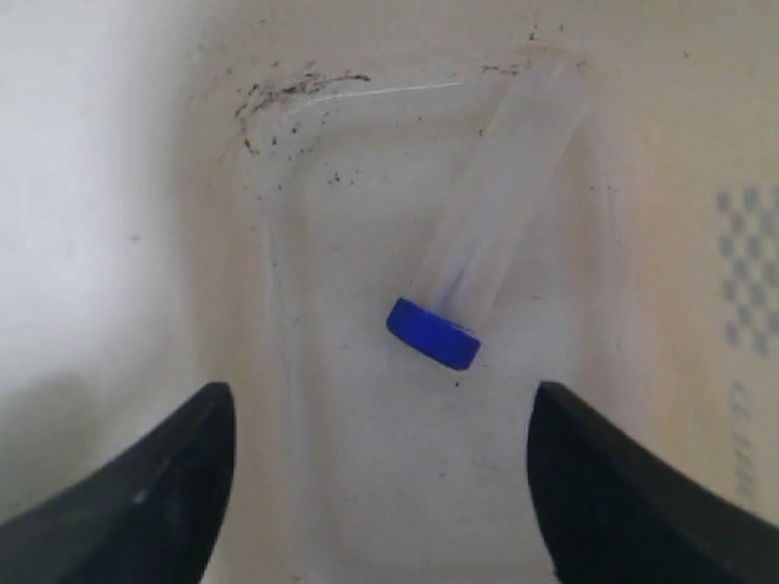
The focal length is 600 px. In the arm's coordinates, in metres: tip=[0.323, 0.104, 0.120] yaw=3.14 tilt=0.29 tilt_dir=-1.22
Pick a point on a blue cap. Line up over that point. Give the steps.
Blue cap: pixel (436, 337)
Spot straight below the gripper: (406, 340)
Error right in the picture ~ 0.010 m
Error up in the picture ~ 0.002 m
Picture right, in the arm's axes = (cos(yaw), sin(yaw)) = (cos(3.14), sin(3.14)) = (-1.000, 0.002)
Picture up, in the arm's axes = (-sin(yaw), cos(yaw)) = (-0.002, -1.000)
Move = error right * picture right + error up * picture up = 0.010 * (-1.000, 0.002) + 0.002 * (-0.002, -1.000) = (-0.010, -0.002) m
Target = tip + move = (0.323, 0.104) + (-0.010, -0.002) = (0.313, 0.102) m
Length of the move = sqrt((-0.010)**2 + (-0.002)**2) = 0.010 m
Lined up already (within 0.02 m)? 0.010 < 0.02, so yes
